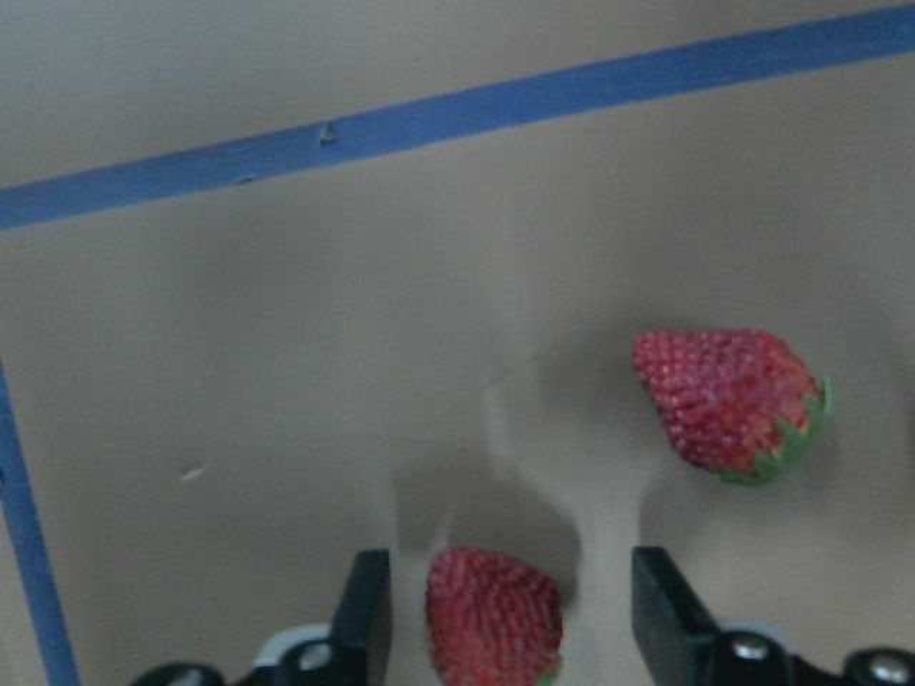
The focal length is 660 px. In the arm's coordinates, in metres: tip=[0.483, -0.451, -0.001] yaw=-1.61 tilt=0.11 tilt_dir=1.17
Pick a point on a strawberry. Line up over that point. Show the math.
Strawberry: at (741, 406)
Spot straight below the gripper: (510, 583)
Offset right in the picture ≈ 0.045 m
Offset up in the picture ≈ 0.048 m
Picture right, in the arm's axes = (cos(yaw), sin(yaw)) = (cos(-1.61), sin(-1.61)) = (-0.039, -0.999)
Picture up, in the arm's axes = (-sin(yaw), cos(yaw)) = (0.999, -0.039)
Move = offset right × picture right + offset up × picture up = 0.045 × (-0.039, -0.999) + 0.048 × (0.999, -0.039) = (0.046, -0.047) m
New position = tip + move = (0.483, -0.451) + (0.046, -0.047) = (0.529, -0.498) m
Length of the move = √(0.046² + (-0.047)²) = 0.066 m
Lined up already (within 0.02 m)? 0.066 ≥ 0.02, so no
